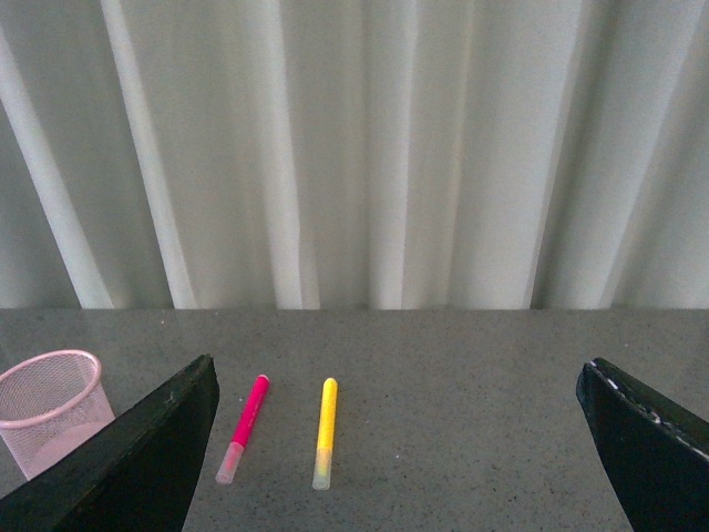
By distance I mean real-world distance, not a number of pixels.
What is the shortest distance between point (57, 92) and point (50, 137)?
0.053 meters

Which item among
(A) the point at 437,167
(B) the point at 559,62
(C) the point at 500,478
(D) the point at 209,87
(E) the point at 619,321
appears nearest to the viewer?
(C) the point at 500,478

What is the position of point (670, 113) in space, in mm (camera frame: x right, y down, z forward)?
(365, -182, 505)

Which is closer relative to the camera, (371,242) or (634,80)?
(634,80)

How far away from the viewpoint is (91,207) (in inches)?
23.06

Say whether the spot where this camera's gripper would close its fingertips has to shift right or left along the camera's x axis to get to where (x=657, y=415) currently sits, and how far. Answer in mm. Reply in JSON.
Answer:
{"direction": "right", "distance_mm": 45}

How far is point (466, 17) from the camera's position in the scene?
49.3cm

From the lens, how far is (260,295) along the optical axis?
2.304 feet

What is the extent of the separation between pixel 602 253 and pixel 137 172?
64.7 cm

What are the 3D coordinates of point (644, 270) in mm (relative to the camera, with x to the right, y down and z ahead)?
(437, -1, 661)

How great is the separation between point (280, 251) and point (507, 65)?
0.374 m

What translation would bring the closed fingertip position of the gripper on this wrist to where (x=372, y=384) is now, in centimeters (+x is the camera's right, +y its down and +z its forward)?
(1.3, 10.9, 41.5)

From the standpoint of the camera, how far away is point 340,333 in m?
0.608

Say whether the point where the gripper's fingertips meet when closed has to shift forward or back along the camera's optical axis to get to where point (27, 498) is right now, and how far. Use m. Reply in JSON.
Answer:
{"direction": "back", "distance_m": 0.040}

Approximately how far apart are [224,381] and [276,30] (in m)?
0.402

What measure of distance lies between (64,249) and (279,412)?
0.386m

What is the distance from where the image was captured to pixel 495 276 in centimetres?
64.6

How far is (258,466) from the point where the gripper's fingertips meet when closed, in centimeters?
36.9

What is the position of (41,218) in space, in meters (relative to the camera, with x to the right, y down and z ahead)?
(-0.444, -0.074, 0.619)

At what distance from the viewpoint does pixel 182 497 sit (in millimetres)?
85

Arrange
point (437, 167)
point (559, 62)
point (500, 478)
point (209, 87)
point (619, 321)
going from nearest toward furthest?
point (500, 478) → point (559, 62) → point (209, 87) → point (437, 167) → point (619, 321)

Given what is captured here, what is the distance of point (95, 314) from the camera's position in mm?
658

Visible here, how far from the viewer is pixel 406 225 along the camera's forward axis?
1.946ft

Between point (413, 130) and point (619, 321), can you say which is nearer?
point (413, 130)

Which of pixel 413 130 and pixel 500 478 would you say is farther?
pixel 413 130

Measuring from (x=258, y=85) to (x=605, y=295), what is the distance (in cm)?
55.9

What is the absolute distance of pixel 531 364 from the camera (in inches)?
21.49
